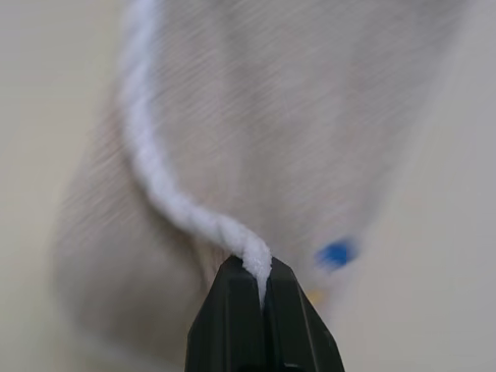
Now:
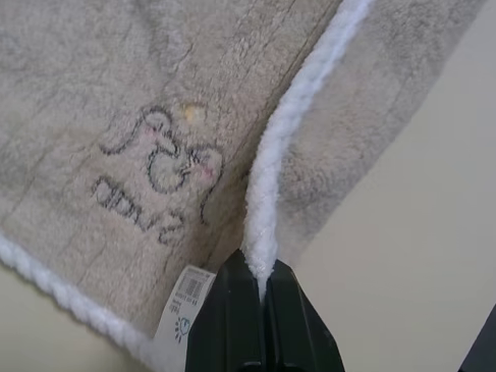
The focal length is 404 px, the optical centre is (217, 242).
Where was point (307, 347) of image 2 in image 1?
on the gripper
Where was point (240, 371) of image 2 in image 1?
on the gripper
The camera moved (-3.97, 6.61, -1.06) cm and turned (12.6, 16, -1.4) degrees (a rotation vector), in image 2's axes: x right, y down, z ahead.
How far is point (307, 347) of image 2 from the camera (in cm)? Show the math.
In image 1: it moves with the camera, so can't triangulate
Depth: about 8.6 cm
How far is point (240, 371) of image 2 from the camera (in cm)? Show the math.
In image 1: it moves with the camera, so can't triangulate
Depth: about 8.0 cm
